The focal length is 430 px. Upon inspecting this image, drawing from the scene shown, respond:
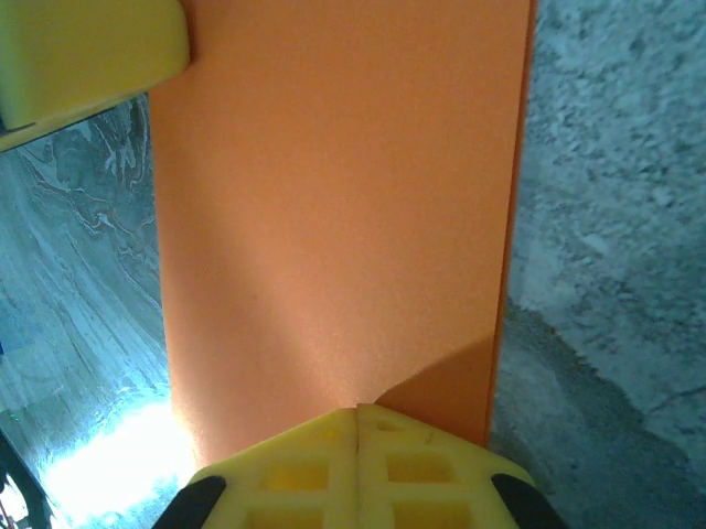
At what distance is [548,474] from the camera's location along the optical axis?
71 millimetres

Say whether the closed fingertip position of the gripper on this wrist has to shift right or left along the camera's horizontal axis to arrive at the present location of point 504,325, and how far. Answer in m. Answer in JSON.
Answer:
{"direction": "right", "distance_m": 0.023}

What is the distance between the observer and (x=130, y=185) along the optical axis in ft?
0.43

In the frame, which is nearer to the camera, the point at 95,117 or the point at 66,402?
the point at 95,117

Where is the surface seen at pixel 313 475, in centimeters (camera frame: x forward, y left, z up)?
(7.2, 0.7, -3.5)

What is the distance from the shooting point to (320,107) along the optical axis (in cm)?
8.0

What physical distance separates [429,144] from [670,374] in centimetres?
4.7

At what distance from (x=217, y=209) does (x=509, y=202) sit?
2.83 inches

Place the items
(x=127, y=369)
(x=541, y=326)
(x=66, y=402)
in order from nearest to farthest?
(x=541, y=326) < (x=127, y=369) < (x=66, y=402)

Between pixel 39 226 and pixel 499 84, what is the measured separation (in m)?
0.21

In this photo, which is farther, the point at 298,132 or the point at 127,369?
the point at 127,369

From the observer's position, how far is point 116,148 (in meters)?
0.13

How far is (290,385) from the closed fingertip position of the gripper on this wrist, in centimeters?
2.2

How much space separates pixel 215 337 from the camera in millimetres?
122

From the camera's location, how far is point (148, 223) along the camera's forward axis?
131mm

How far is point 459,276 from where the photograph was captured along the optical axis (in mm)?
72

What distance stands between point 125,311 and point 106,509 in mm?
151

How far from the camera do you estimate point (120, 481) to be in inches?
8.13

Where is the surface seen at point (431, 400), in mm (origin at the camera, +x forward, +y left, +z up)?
(81, -15, -26)

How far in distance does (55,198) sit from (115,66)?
0.377ft

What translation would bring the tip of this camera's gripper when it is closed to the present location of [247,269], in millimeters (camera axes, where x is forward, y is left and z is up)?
(12, 27, 34)

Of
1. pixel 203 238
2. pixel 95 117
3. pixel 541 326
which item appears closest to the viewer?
pixel 541 326

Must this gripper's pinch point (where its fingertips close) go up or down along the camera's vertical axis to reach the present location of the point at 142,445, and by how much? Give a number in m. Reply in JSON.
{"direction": "down", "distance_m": 0.040}

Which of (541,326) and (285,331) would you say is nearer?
(541,326)

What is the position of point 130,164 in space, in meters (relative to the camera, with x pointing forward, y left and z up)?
(0.129, 0.067, 0.030)

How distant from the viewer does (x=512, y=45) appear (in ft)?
0.19

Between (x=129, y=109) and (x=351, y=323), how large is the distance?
0.299ft
